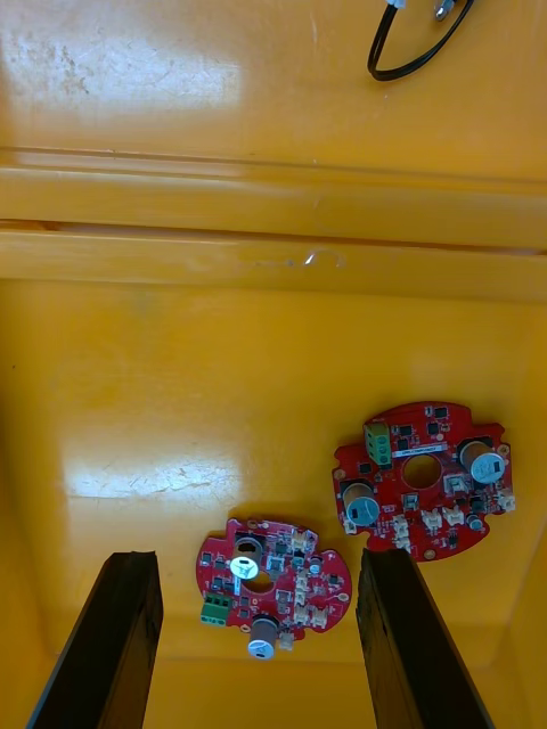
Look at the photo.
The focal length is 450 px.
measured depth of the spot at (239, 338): 0.210 metres.
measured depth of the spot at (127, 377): 0.217 metres.
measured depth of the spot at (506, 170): 0.182 metres.
